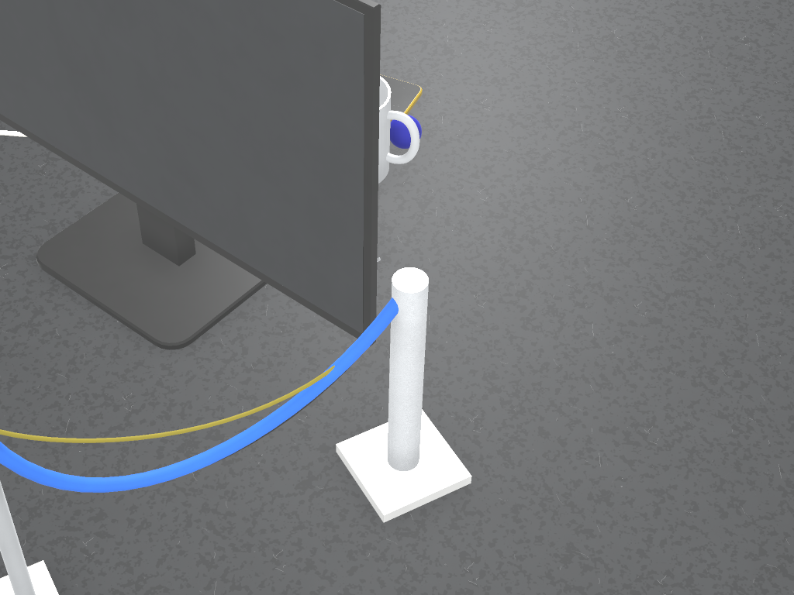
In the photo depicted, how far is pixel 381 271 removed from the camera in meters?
1.428

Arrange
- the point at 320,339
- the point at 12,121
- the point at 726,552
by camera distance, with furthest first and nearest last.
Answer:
the point at 12,121
the point at 320,339
the point at 726,552

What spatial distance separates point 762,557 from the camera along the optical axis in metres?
1.184

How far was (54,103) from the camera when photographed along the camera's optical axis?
1367 millimetres

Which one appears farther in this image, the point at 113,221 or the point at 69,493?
the point at 113,221

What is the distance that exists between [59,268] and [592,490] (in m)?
0.598

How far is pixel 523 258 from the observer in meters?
1.447

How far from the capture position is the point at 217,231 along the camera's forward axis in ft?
4.271

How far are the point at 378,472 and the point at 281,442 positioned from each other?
10.3cm

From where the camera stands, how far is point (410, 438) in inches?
46.86

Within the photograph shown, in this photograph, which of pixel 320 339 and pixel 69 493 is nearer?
pixel 69 493

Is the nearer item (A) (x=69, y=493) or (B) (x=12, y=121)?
(A) (x=69, y=493)

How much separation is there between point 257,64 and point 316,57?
7.5 cm

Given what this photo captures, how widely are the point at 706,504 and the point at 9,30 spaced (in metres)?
0.819

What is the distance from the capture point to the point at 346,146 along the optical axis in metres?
1.095

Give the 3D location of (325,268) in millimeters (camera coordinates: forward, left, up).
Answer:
(1216, 65, 26)

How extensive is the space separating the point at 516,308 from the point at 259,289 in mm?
269

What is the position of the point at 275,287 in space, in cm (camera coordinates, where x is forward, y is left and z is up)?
(129.1, 11.7, 1.0)

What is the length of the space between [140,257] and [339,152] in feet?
1.292

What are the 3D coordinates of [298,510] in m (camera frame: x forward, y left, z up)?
(1.209, 0.089, -0.192)

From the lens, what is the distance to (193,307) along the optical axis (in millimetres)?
1371

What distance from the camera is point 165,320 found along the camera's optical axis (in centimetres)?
135.7

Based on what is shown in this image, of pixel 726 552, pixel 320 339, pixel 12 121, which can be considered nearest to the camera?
pixel 726 552
